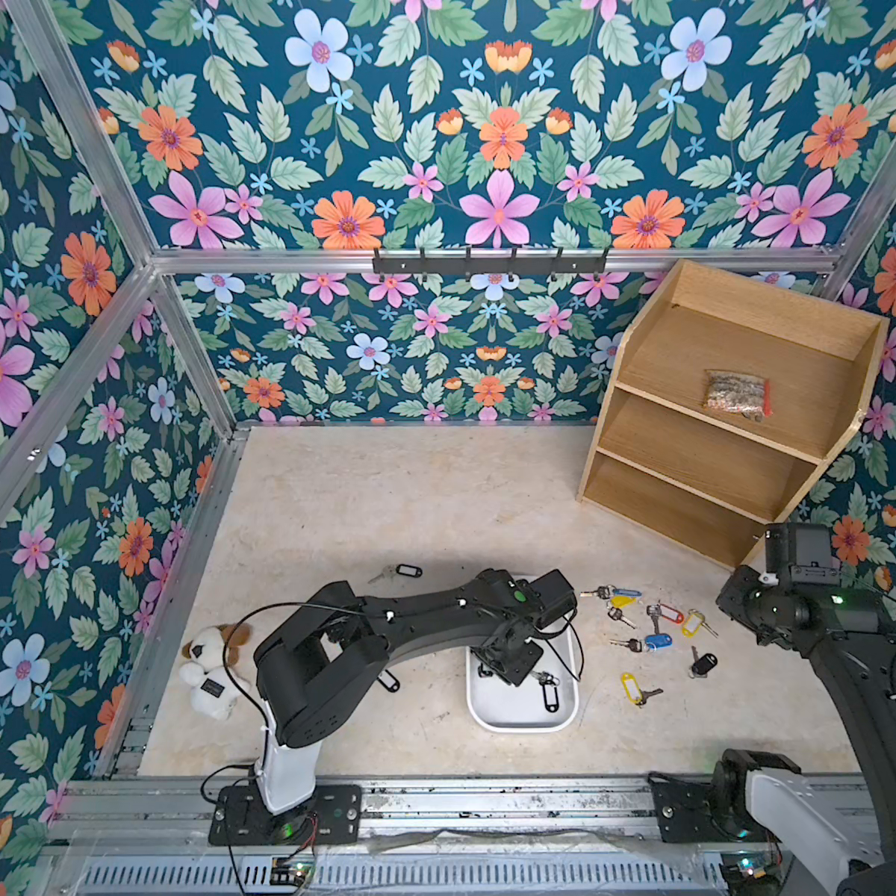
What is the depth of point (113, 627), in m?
0.892
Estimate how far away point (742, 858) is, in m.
0.738
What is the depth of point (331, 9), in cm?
69.4
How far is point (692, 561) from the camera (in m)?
1.008
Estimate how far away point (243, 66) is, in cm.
74.3
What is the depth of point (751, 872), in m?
0.724
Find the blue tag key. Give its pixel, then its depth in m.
(662, 640), 0.911 m
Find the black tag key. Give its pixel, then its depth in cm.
(407, 570), 99.4 cm
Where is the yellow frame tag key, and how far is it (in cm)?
(638, 696), 85.0 cm
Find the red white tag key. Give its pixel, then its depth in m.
(657, 611), 0.944 m
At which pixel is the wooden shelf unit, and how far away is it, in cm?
(730, 391), 79.9 cm
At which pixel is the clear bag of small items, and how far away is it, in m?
(751, 396), 0.787 m
